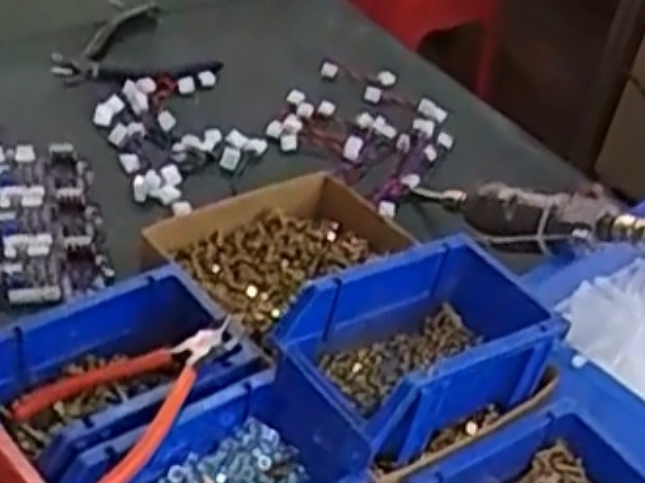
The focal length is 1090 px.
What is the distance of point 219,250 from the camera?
0.81 meters

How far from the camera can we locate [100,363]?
709 millimetres

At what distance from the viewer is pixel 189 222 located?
839 millimetres

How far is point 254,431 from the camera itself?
67.6 centimetres

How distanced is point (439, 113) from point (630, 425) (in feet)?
1.49

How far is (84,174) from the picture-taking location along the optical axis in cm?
90.2

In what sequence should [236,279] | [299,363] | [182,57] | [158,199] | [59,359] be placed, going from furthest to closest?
[182,57] > [158,199] > [236,279] > [59,359] > [299,363]

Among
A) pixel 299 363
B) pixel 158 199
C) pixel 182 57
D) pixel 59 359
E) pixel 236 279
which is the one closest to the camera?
pixel 299 363

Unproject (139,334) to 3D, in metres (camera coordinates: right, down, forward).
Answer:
(-0.120, 0.061, 0.713)

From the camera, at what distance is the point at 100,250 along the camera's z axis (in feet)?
2.74

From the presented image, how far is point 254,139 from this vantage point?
0.98 m

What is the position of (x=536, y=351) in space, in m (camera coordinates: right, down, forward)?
(0.132, 0.068, 0.672)

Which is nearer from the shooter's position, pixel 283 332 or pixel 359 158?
pixel 283 332

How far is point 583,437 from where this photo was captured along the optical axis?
691 millimetres

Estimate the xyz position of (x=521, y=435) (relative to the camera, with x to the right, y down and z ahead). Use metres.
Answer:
(0.124, 0.121, 0.684)

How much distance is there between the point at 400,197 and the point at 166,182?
202mm

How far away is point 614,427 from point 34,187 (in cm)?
48.5

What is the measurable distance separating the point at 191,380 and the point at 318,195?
25.8 cm

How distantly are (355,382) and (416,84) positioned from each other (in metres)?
0.48

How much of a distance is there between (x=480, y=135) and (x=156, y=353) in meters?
0.47

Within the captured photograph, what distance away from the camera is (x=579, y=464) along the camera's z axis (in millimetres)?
689

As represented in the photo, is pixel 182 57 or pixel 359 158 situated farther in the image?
pixel 182 57

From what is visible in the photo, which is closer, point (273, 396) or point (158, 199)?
point (273, 396)
